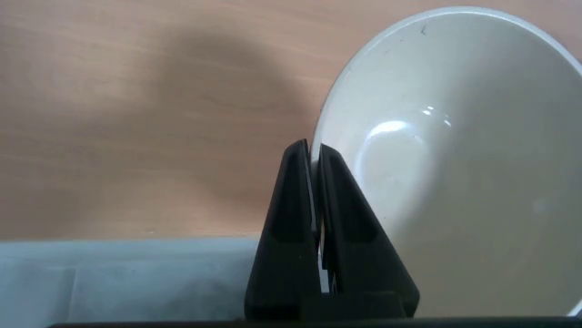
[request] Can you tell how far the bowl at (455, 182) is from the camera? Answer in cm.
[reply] Looks like 17.8 cm.
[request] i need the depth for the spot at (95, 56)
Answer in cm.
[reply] I'd estimate 20.4 cm.
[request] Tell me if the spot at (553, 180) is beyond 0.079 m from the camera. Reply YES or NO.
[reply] YES
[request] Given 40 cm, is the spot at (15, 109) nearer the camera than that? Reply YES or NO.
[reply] YES
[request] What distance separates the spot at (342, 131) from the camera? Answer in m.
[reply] Maybe 0.153 m.
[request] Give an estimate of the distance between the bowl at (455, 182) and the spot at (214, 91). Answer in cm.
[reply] The distance is about 18.2 cm.
